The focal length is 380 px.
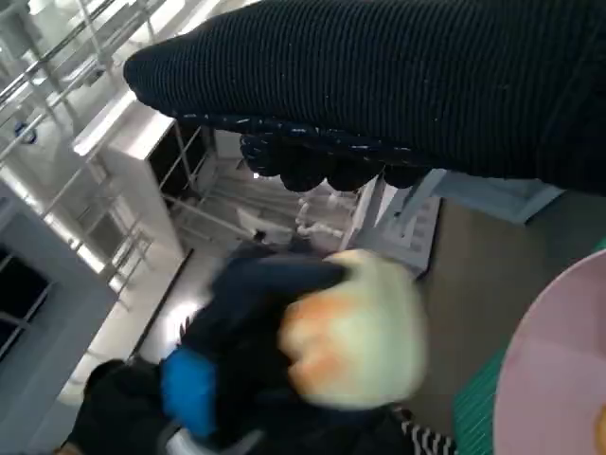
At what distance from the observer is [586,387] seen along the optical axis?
0.26m

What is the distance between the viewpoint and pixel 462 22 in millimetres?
69

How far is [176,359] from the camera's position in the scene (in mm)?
171

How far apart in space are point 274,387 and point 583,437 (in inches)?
9.12

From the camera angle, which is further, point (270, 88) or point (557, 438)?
point (557, 438)

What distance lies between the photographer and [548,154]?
0.229ft

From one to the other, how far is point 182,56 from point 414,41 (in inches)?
1.92

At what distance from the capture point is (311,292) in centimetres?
15.8

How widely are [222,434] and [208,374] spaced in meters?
0.03

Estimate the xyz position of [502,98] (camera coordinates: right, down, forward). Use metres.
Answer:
(0.036, -0.023, 0.069)

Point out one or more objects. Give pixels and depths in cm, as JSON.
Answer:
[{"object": "blurred roll", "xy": [355, 332], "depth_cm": 14.4}]

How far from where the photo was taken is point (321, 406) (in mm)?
153

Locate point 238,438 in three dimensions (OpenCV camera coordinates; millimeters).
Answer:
(-27, 91, 163)

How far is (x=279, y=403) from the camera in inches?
6.48

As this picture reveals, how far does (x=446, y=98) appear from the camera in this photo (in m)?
0.07

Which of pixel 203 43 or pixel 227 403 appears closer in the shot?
pixel 203 43

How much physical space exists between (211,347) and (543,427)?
0.23m

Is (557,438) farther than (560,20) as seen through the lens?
Yes
